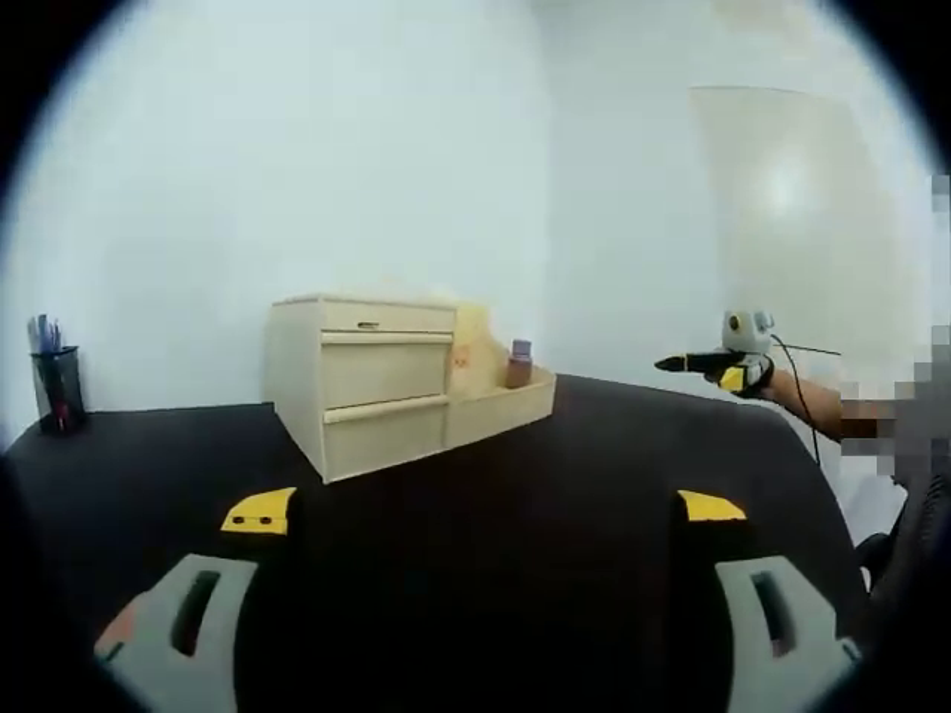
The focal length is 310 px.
Operator: Edge to edge, how wide is the drawer @ [364, 367] (centimeters)?
Robot: Approx. 5.5 centimeters
